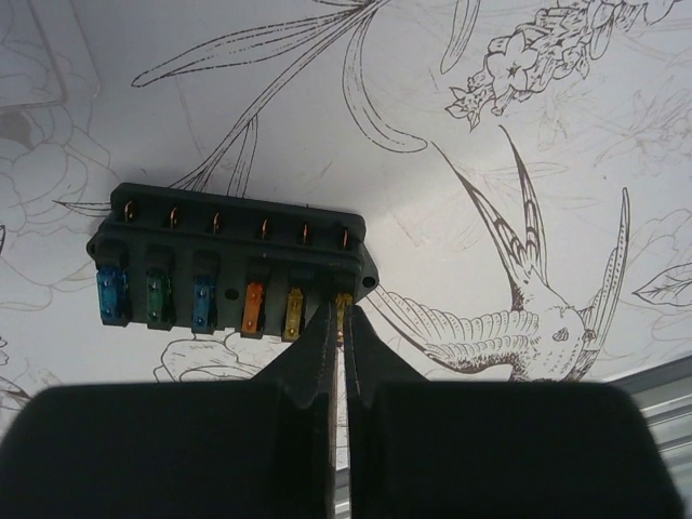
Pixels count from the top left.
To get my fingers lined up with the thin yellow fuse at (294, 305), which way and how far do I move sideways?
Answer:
1.2 centimeters left.
